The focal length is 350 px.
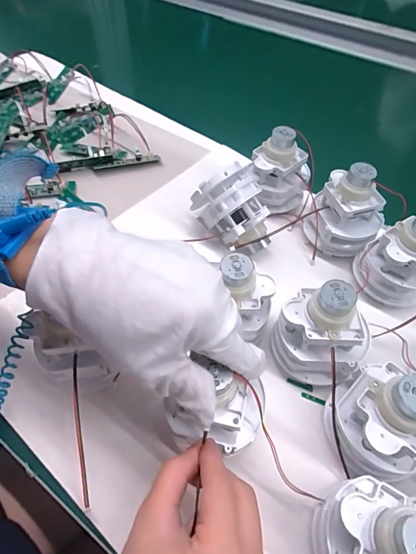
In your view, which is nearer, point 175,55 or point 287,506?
point 287,506

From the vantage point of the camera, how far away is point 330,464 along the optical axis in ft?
0.835

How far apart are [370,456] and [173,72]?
4.388 feet

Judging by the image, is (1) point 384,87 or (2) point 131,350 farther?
(1) point 384,87

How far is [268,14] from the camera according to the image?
2.690ft

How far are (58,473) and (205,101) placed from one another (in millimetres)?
1365

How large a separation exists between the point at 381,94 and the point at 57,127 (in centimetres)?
120.3

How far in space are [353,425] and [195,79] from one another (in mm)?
1271

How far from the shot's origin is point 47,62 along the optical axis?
1.963ft

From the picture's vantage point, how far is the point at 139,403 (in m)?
0.275

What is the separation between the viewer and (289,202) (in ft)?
1.290

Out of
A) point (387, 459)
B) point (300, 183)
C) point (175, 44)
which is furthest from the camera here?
point (175, 44)

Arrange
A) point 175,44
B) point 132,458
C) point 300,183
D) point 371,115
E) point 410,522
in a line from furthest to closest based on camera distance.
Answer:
point 371,115 → point 175,44 → point 300,183 → point 132,458 → point 410,522

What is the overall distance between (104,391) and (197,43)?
3.506 feet

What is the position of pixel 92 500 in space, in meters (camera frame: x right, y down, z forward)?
(-0.077, 0.151, 0.238)

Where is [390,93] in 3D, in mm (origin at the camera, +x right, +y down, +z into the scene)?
(638, -641, 1235)

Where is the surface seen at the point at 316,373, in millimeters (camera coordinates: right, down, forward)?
(85, 75, 276)

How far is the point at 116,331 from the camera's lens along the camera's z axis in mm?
173

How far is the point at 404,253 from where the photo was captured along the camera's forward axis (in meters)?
0.295

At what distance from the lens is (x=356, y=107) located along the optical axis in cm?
130.3

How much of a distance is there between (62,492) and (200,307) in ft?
0.581

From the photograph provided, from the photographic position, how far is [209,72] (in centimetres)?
116.9
